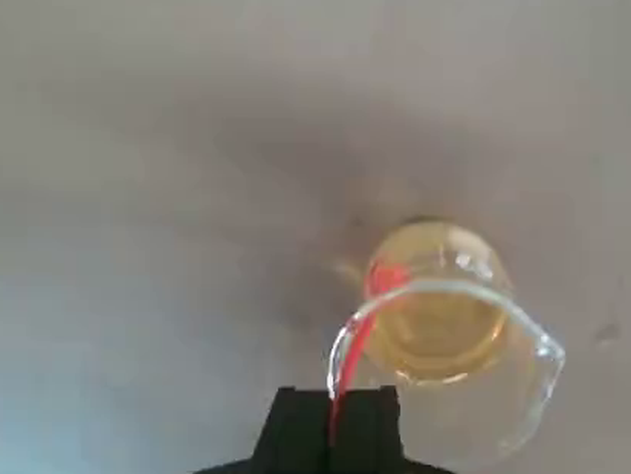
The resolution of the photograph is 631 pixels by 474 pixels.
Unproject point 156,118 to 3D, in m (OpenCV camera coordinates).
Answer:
(-0.071, -0.054, 0.276)

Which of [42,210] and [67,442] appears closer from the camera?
[42,210]

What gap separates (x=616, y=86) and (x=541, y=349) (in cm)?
13.9

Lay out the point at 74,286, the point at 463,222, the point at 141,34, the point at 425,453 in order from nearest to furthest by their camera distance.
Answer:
the point at 141,34 → the point at 463,222 → the point at 74,286 → the point at 425,453

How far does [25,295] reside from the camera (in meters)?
0.312

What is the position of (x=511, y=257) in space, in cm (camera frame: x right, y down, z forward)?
(9.9, 1.0, 29.0)

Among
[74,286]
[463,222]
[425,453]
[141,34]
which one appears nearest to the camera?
[141,34]

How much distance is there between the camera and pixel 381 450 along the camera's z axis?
0.379 ft

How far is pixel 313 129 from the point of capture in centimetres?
27.3

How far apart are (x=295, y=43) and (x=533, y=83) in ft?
0.356

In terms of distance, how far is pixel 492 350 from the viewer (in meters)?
0.275

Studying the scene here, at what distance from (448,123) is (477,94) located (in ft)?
0.060

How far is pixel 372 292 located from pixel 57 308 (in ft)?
0.527

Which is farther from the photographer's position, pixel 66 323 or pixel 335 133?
pixel 66 323

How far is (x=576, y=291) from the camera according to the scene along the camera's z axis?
0.966 ft

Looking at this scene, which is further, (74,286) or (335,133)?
(74,286)

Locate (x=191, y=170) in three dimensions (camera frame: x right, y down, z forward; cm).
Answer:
(-5.7, -3.1, 28.4)

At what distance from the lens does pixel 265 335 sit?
31.3cm

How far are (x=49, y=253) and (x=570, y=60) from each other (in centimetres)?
26.4

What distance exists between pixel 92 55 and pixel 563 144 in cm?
21.7

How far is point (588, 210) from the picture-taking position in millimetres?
279

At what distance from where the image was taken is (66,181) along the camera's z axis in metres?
0.289

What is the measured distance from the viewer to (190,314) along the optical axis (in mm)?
311
